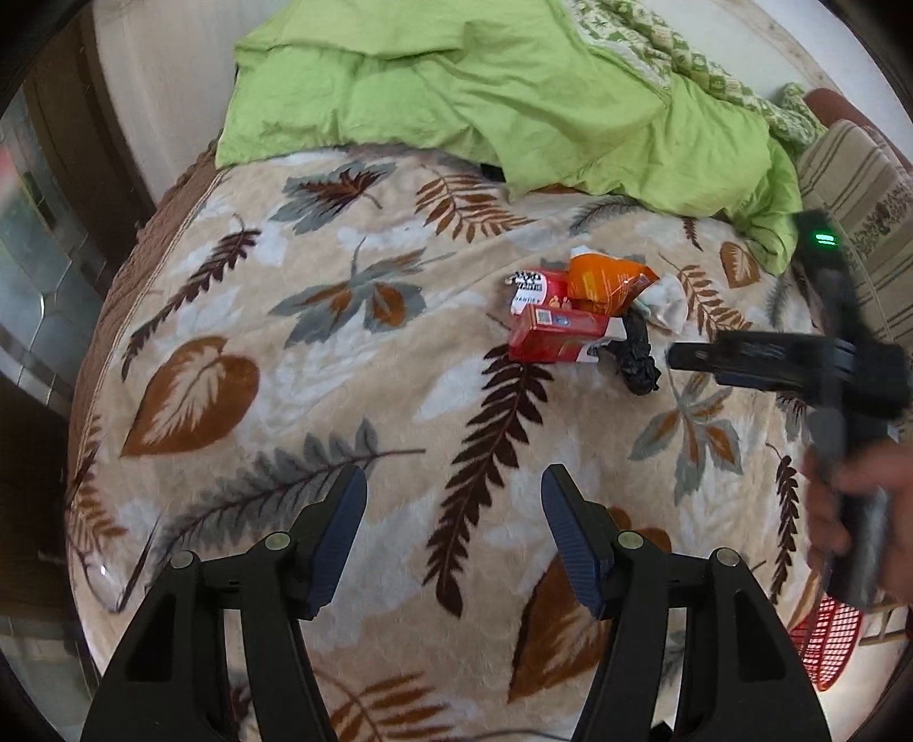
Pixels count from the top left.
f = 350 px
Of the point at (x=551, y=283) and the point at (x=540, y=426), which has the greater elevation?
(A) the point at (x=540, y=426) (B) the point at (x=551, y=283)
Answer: B
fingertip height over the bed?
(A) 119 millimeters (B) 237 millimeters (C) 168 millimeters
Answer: A
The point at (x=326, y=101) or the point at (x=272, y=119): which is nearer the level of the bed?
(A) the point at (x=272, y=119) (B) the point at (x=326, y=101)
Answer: A
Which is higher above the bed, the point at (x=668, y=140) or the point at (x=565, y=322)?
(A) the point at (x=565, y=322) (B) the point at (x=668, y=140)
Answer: B
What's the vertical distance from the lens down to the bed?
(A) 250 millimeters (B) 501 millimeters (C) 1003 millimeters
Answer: A
